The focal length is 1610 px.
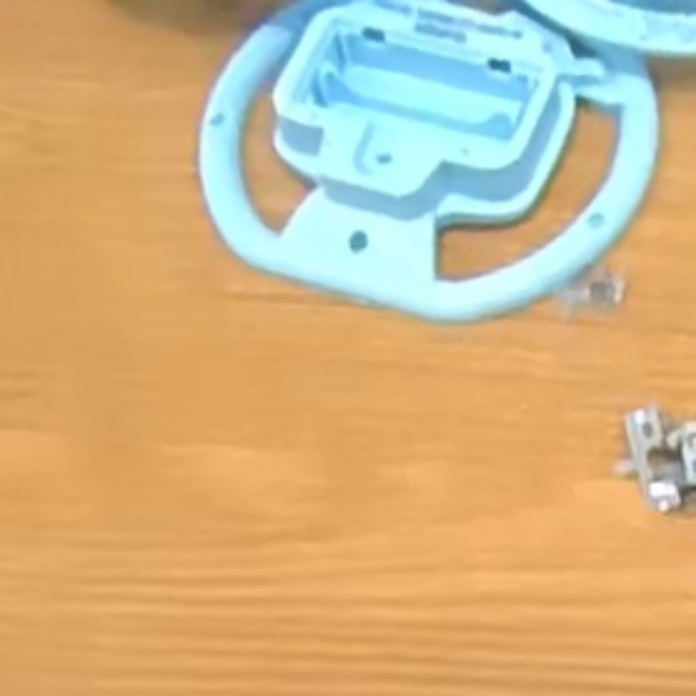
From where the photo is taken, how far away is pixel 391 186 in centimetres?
35.2

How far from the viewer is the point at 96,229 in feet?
1.265

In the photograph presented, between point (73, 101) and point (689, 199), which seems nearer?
point (689, 199)

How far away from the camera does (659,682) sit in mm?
304

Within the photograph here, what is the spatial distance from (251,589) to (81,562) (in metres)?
0.037

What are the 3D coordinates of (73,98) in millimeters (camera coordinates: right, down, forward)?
(-67, -61, 411)

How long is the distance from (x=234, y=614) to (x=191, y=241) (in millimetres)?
95

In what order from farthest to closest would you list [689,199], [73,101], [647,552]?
1. [73,101]
2. [689,199]
3. [647,552]

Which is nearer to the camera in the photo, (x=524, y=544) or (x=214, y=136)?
(x=524, y=544)

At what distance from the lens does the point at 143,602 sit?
32.8 cm

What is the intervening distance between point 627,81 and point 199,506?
0.140 m

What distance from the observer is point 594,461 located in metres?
0.329

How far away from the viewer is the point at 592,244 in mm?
353

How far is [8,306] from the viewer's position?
0.380 meters

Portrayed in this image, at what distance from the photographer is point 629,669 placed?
12.06 inches

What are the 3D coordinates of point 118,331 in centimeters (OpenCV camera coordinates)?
(-5.0, -0.3, 36.5)

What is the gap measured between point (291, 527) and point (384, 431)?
0.028 meters

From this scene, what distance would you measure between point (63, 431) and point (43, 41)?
0.118m

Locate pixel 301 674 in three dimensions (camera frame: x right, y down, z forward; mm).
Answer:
(-9, 64, 316)

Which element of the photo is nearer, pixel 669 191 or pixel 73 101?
pixel 669 191

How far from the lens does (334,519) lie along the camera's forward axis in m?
0.332

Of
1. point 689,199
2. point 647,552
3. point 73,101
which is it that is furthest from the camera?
point 73,101

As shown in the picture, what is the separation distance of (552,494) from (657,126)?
0.314 ft
